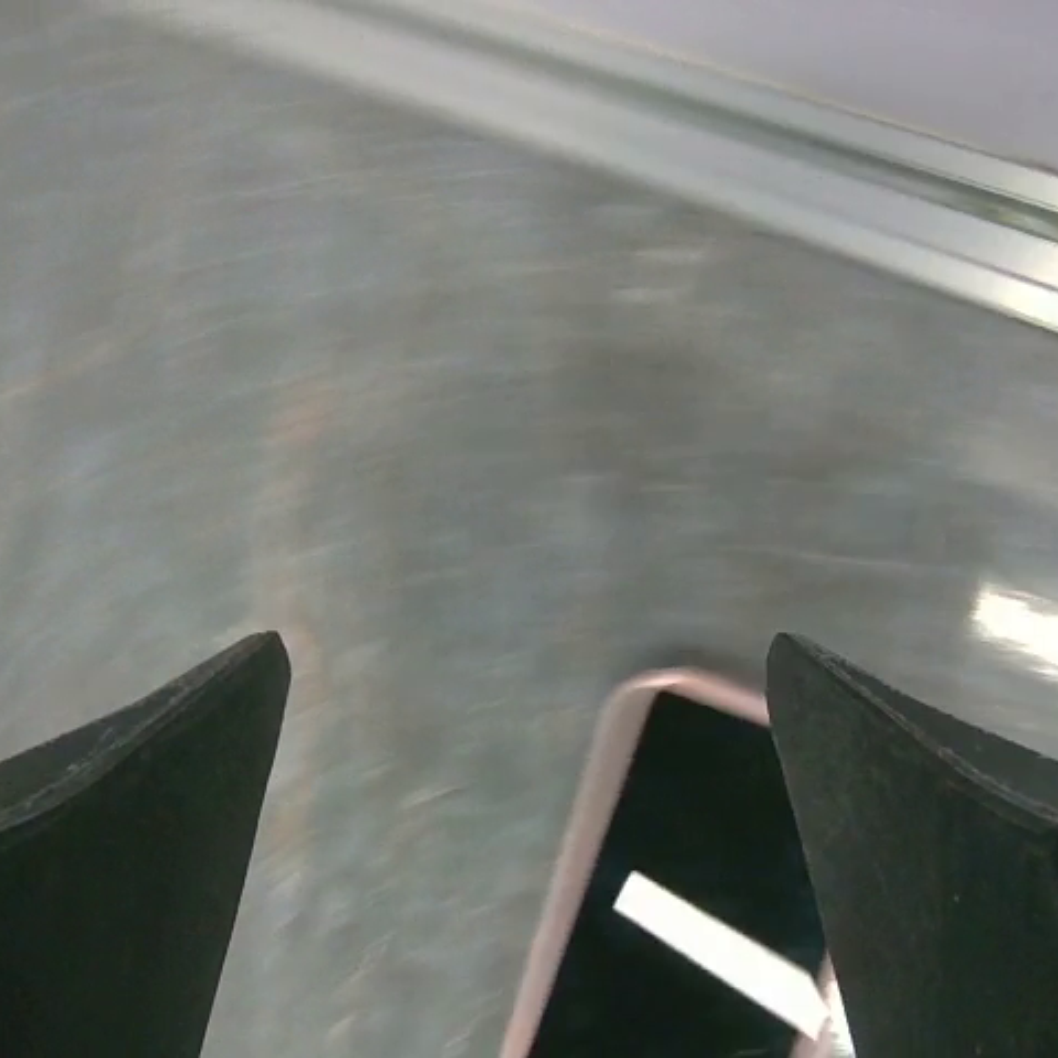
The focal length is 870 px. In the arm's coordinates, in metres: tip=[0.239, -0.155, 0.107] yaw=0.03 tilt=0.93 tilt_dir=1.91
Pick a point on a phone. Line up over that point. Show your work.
Phone: pixel (684, 838)
Going straight down, the gripper lands at: (666, 605)
Gap right in the picture ≈ 0.006 m
Gap up in the picture ≈ -0.064 m
Picture right, in the arm's axes = (cos(yaw), sin(yaw)) = (cos(0.03), sin(0.03)) = (1.000, 0.030)
Picture up, in the arm's axes = (-sin(yaw), cos(yaw)) = (-0.030, 1.000)
Move = gap right × picture right + gap up × picture up = 0.006 × (1.000, 0.030) + (-0.064) × (-0.030, 1.000) = (0.008, -0.064) m
New position = tip + move = (0.239, -0.155) + (0.008, -0.064) = (0.247, -0.219) m
Length of the move = √(0.008² + (-0.064)²) = 0.064 m
Already lined up (within 0.02 m)? 0.064 ≥ 0.02, so no
